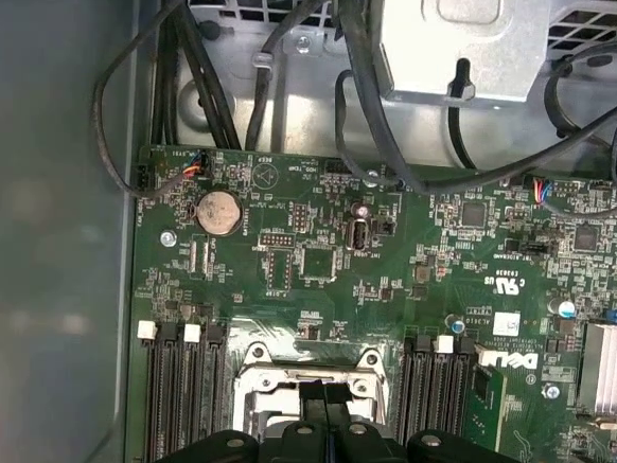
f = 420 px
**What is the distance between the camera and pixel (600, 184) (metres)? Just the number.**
0.211

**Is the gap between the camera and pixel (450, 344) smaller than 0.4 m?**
Yes.

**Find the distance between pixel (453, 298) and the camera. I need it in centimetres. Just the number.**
21.0

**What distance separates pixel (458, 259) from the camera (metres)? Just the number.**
0.209

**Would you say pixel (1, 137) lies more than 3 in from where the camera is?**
Yes.

